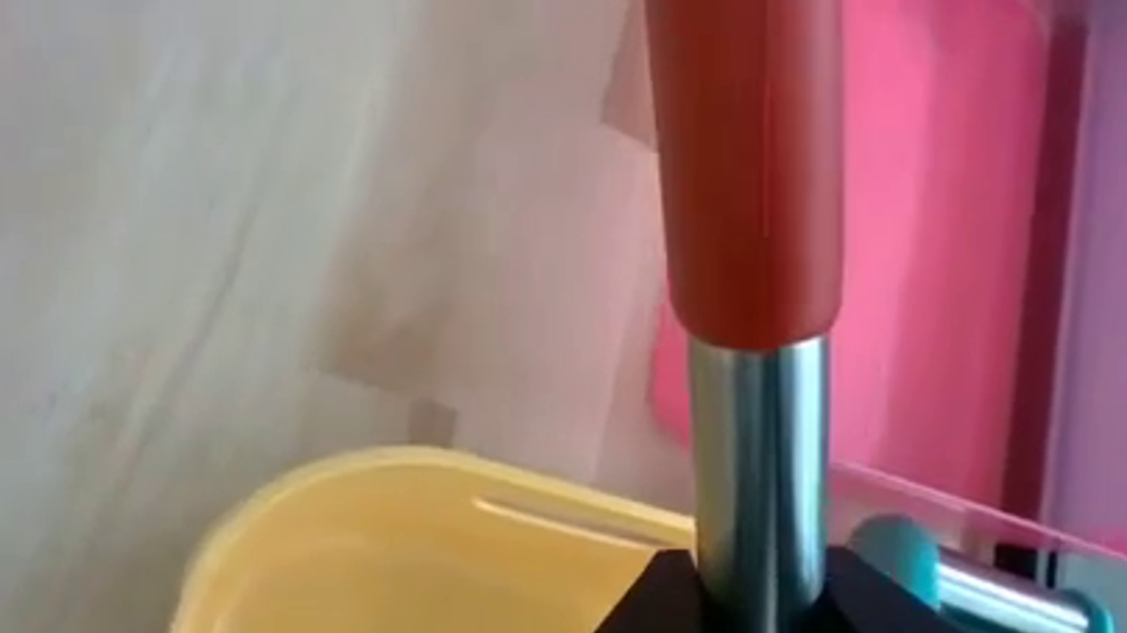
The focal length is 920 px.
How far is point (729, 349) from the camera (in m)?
0.077
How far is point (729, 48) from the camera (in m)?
0.066
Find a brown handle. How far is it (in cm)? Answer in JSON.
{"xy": [740, 1], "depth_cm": 6.4}
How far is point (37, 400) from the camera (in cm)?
19.0
